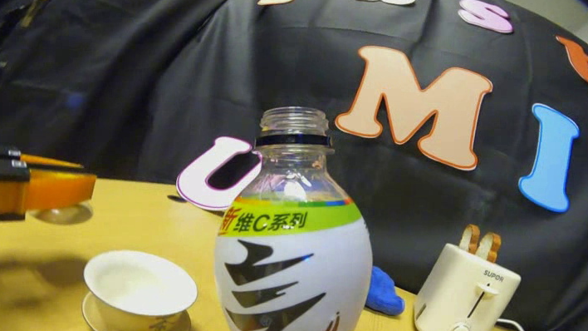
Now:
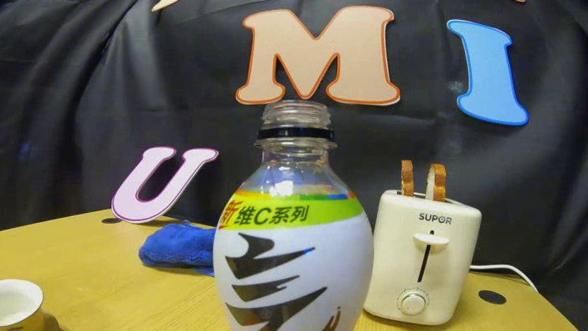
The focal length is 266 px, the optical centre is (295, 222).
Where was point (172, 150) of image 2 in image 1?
[247, 146]
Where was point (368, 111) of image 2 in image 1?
[447, 171]
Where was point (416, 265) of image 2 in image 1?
[470, 305]
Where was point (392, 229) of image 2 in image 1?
[460, 275]
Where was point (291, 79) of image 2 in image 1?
[390, 122]
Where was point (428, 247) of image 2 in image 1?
[482, 294]
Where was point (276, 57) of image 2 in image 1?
[382, 97]
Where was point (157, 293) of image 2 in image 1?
hidden
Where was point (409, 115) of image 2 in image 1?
[477, 183]
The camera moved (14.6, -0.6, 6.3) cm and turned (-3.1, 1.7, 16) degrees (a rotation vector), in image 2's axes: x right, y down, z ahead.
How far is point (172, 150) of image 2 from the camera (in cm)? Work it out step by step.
Match in image 1: (247, 146)
Lens distortion: too large to triangulate
Depth by eye: about 72.5 cm
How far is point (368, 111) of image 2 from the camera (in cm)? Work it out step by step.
Match in image 1: (447, 171)
Lens distortion: too large to triangulate
Depth by eye: about 51.2 cm
